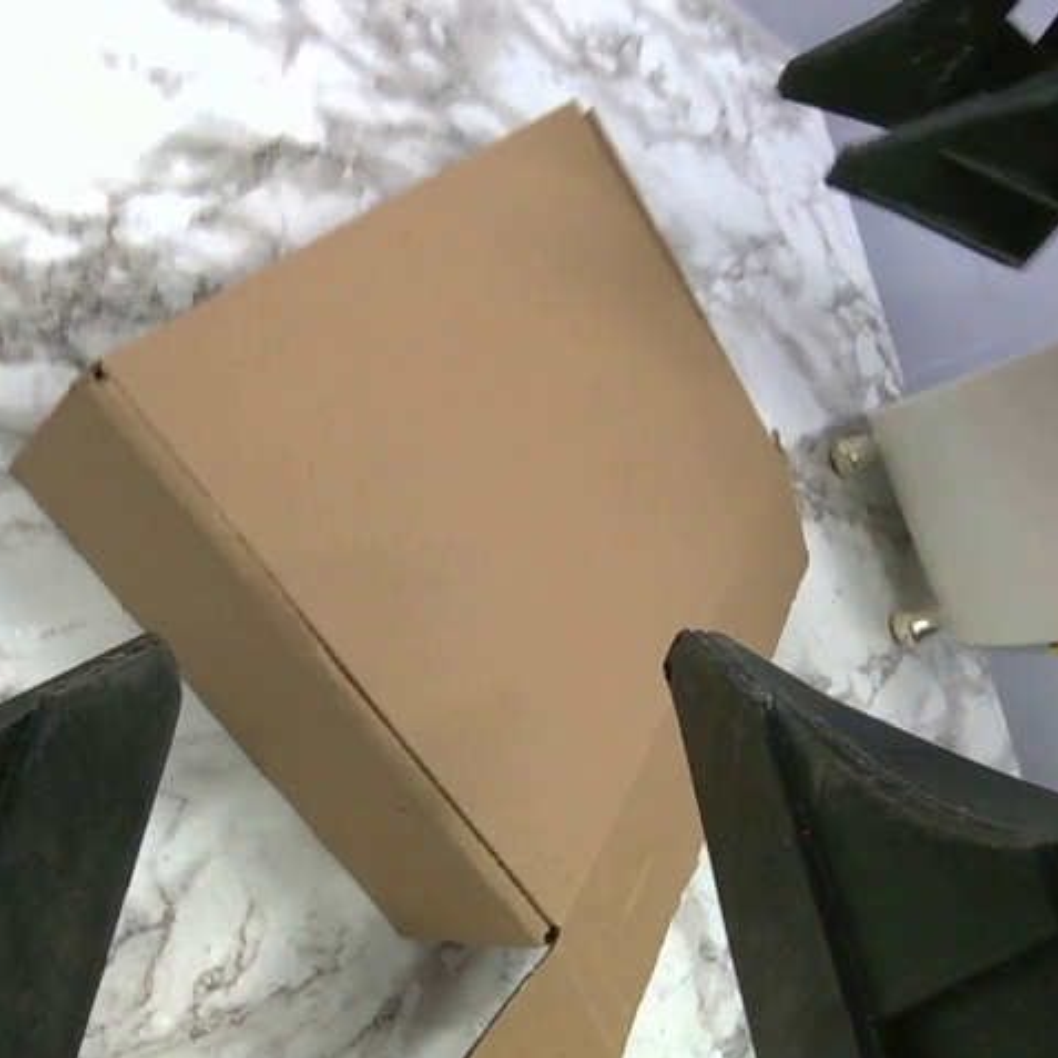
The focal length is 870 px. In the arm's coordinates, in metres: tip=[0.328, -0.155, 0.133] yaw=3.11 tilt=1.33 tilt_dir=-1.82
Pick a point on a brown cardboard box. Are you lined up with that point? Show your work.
Brown cardboard box: pixel (422, 489)
Going straight down, the gripper lands at: (139, 738)
Gap right in the picture ~ 0.045 m
Gap up in the picture ~ 0.064 m
Picture right, in the arm's axes = (cos(yaw), sin(yaw)) = (cos(3.11), sin(3.11)) = (-1.000, 0.032)
Picture up, in the arm's axes = (-sin(yaw), cos(yaw)) = (-0.032, -1.000)
Move = gap right * picture right + gap up * picture up = 0.045 * (-1.000, 0.032) + 0.064 * (-0.032, -1.000) = (-0.047, -0.063) m
Target = tip + move = (0.328, -0.155) + (-0.047, -0.063) = (0.281, -0.218) m
Length of the move = sqrt((-0.047)**2 + (-0.063)**2) = 0.079 m
Lined up (within 0.02 m)? 0.079 >= 0.02, so no
